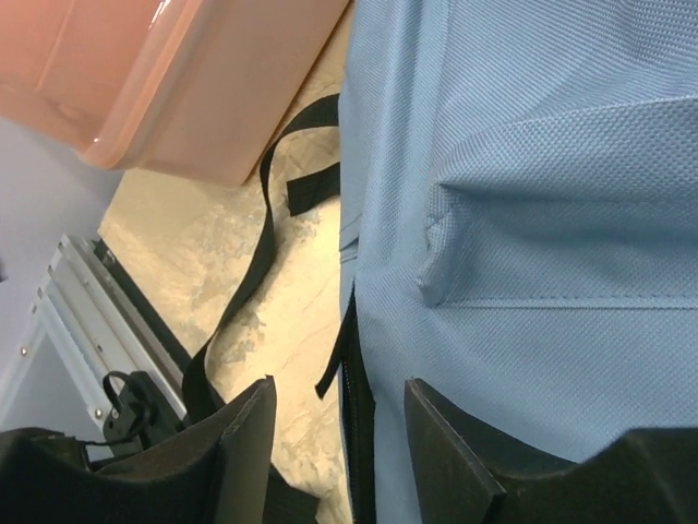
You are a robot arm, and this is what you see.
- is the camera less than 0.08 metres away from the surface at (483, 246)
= no
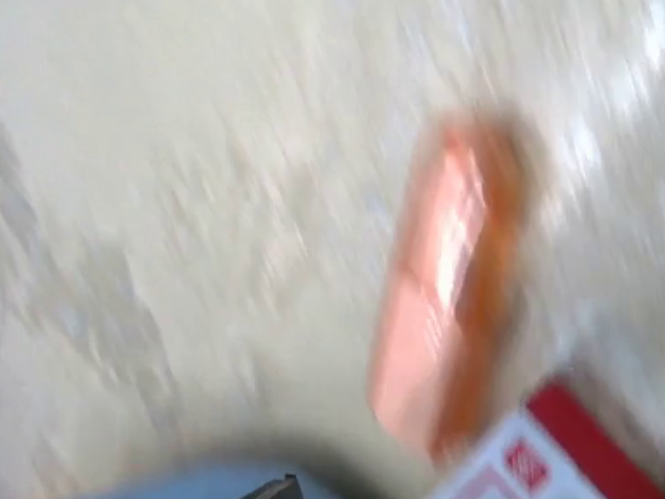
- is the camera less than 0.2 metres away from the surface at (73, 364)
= no
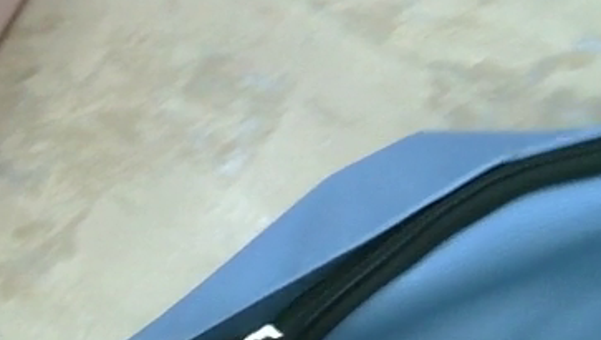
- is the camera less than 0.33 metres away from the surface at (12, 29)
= no
